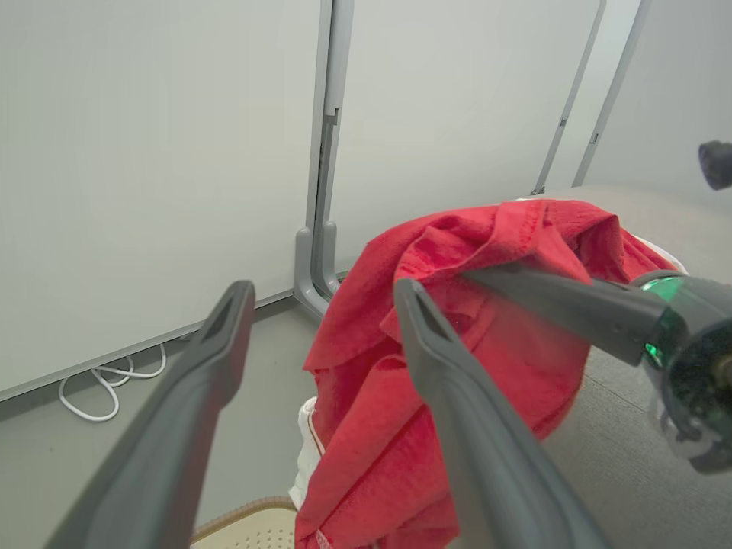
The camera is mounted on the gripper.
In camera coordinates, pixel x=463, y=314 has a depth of 160 mm.
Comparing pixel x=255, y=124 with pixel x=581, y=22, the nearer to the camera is pixel x=255, y=124.
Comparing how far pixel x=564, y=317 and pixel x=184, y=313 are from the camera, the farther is pixel x=184, y=313.
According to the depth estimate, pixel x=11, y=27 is 384 mm from the camera.
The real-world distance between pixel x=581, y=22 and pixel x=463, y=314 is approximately 1493 mm.
